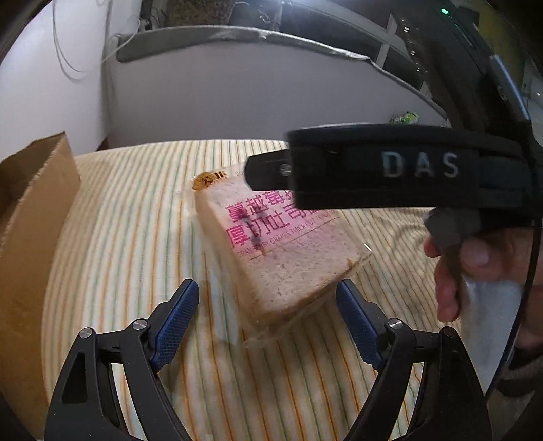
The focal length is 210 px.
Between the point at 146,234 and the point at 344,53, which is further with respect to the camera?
the point at 344,53

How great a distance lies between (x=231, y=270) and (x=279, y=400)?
80 mm

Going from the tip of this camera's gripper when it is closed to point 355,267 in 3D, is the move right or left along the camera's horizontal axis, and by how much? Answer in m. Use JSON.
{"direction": "right", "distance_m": 0.053}

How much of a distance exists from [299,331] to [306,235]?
0.194 ft

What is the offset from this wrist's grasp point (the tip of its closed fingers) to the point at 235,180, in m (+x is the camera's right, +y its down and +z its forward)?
(-0.022, -0.066, 0.009)

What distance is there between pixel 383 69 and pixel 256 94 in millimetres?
1438

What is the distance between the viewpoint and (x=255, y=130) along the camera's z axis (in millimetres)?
669

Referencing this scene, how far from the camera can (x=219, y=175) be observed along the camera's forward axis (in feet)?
0.469

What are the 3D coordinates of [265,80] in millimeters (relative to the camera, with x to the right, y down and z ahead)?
(-7, -450, 535)

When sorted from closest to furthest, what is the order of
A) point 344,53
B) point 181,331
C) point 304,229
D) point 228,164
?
1. point 181,331
2. point 304,229
3. point 228,164
4. point 344,53

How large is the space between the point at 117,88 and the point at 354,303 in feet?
2.426

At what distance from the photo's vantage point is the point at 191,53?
0.408 m

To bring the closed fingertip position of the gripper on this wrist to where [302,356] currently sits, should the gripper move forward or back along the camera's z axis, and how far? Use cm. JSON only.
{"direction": "back", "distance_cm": 2.7}

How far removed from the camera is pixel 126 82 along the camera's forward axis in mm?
400

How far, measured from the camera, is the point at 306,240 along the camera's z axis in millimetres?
115

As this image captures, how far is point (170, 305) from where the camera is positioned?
3.40 inches

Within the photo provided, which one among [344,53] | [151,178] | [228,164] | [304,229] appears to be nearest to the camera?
[304,229]

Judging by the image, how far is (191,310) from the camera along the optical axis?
0.102 m

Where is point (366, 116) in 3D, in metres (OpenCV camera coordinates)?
(0.400, -0.448, 0.704)

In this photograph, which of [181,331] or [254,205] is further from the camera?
[254,205]

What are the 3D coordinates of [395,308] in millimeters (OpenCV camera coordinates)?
(100, 65, 134)

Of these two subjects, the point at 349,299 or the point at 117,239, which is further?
the point at 117,239

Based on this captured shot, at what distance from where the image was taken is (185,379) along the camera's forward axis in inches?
3.28

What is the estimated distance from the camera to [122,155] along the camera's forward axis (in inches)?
7.68

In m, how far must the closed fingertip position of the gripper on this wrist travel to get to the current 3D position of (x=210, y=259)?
0.041

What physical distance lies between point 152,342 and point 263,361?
6.4 centimetres

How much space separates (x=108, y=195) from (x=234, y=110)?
0.558 m
